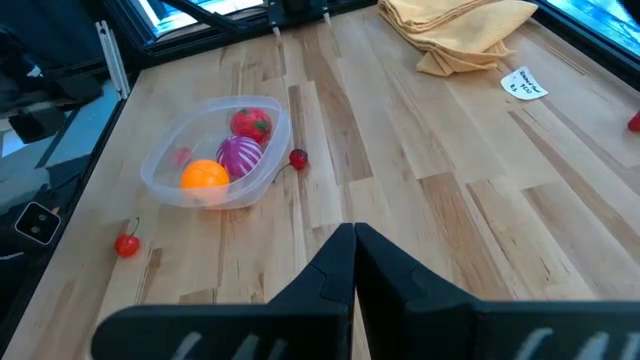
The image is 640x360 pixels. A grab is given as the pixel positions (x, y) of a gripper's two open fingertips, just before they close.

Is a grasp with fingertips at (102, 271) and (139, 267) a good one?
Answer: No

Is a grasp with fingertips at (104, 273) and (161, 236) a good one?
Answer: No

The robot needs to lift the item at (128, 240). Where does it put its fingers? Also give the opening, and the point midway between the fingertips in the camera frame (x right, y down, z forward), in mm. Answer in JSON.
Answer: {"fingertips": [[113, 263], [145, 232]], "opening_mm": 45, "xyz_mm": [-223, 76, 369]}

